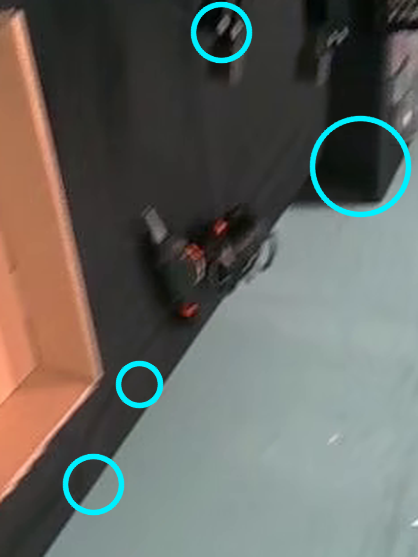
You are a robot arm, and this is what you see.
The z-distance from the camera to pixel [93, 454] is 48.3cm.
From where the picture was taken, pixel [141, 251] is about 49.9cm away.
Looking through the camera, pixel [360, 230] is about 130.2cm away.
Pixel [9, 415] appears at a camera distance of 37.2cm.
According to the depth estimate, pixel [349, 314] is 109.8cm from the camera.
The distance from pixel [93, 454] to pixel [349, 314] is 68.4cm.
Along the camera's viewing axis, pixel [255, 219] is 57.3cm out.
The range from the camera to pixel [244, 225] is 56.9cm.
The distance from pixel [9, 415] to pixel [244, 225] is 26.6cm.
